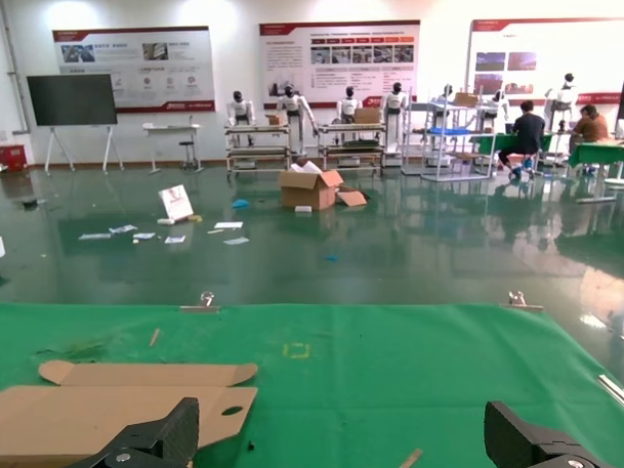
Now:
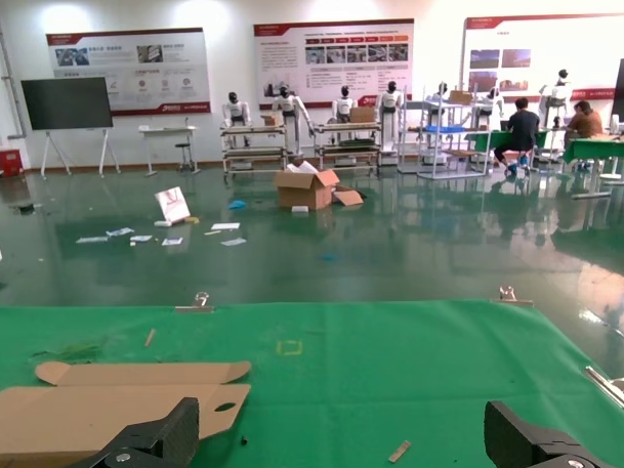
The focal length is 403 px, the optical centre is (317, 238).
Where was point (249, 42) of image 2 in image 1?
[254, 41]
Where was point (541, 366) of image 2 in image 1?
[554, 373]
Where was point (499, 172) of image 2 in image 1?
[503, 175]
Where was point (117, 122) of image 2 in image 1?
[121, 119]
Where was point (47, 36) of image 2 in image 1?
[53, 32]
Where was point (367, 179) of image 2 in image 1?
[370, 180]
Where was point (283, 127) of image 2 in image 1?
[287, 127]
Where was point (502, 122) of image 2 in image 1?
[507, 125]
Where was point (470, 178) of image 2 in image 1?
[474, 181]
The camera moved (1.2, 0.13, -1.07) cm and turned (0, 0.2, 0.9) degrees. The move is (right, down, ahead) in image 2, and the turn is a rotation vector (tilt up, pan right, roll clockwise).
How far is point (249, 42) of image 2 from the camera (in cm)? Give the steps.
Match in image 1: (254, 41)
Lens distortion: small
With the camera's turn undone = (254, 41) rotated by (0, -0.2, -0.9) degrees = (249, 42)
Parallax in x = 249 - 249 = 0 px, too small to triangulate
Depth ≈ 655.9 cm
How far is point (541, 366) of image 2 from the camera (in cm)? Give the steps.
Match in image 1: (554, 373)
Lens distortion: small
With the camera's turn undone = (554, 373) rotated by (0, -0.2, -0.9) degrees = (554, 369)
Parallax in x = 554 - 541 = 13 px
Pixels from centre = 554 - 317 = 237 px
Depth = (focal length · move right - pixels from centre · move ahead) / parallax = (403 · 1.2 - 237 · (-1.07)) / 13 = (483.6 - (-253.59)) / 13 = 737.19 / 13 = 56.7 cm
